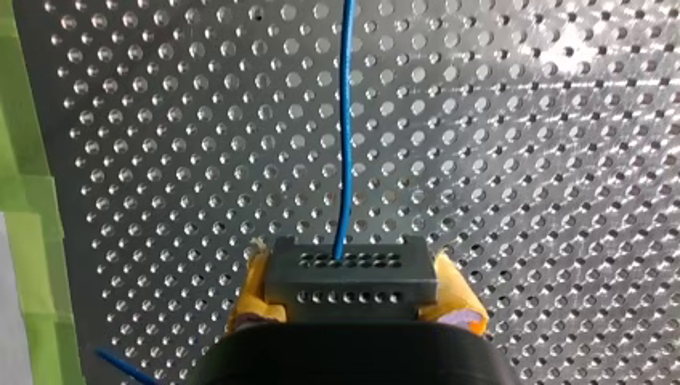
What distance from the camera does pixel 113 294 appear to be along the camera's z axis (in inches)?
14.20

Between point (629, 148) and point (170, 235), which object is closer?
point (629, 148)

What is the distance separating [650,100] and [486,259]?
0.468 ft

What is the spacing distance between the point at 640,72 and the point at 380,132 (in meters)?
0.163

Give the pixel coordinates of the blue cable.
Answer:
[345,121]

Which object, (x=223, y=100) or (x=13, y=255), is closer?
(x=223, y=100)

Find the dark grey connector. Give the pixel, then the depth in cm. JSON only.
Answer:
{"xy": [348, 278], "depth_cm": 11.8}

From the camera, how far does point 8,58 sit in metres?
0.314

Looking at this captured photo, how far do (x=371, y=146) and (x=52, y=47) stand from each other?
0.215m

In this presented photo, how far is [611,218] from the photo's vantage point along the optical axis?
12.85 inches

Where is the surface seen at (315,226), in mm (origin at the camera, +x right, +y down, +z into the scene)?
(-19, 15, 338)

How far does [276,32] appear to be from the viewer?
0.990 ft

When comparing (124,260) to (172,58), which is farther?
(124,260)

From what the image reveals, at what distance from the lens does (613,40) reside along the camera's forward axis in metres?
0.294

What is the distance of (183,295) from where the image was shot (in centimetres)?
35.9

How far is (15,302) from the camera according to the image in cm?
36.8

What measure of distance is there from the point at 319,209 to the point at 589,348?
0.223 meters

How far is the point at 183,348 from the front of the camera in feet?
1.230

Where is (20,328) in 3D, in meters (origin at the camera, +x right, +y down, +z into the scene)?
(-0.250, 0.094, 0.375)
